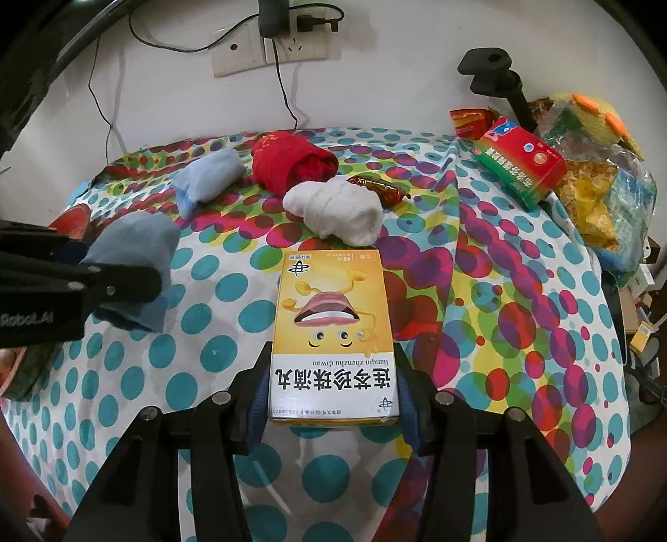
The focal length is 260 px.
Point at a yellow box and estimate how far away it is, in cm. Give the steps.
Location: (334, 332)
Endpoints: (273, 337), (391, 337)
Apparent size = 391 − 273 = 118 px
Real size ≈ 4.8 cm
Depth = focal length × real size / apparent size = 260 × 4.8 / 118 = 10.6 cm
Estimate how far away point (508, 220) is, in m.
0.19
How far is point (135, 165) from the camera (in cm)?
31.0
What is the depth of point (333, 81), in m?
0.27
